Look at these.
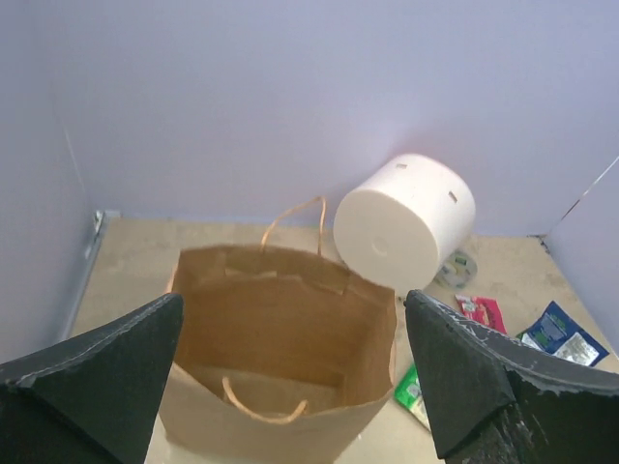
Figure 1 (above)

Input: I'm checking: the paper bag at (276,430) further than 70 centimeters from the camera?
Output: no
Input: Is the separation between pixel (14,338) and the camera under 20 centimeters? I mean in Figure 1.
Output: no
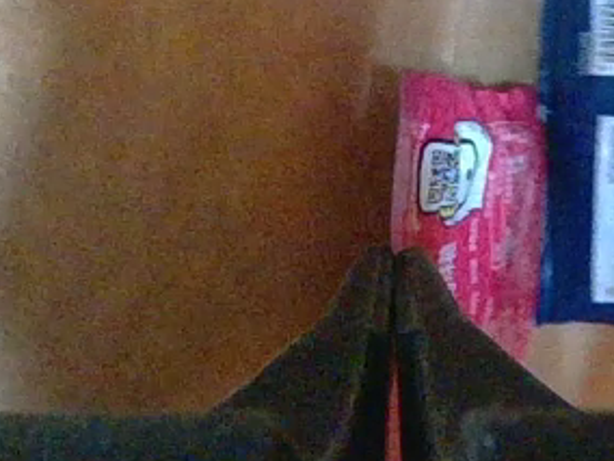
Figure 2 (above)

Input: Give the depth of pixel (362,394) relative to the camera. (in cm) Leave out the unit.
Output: 8.5
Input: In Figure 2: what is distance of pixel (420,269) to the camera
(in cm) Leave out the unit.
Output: 12.8
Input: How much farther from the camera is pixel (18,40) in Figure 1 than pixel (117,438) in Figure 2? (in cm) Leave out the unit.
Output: 47.6
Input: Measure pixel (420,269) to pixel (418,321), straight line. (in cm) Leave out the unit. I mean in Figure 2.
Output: 2.4
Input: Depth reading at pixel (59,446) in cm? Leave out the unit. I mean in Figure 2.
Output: 3.6
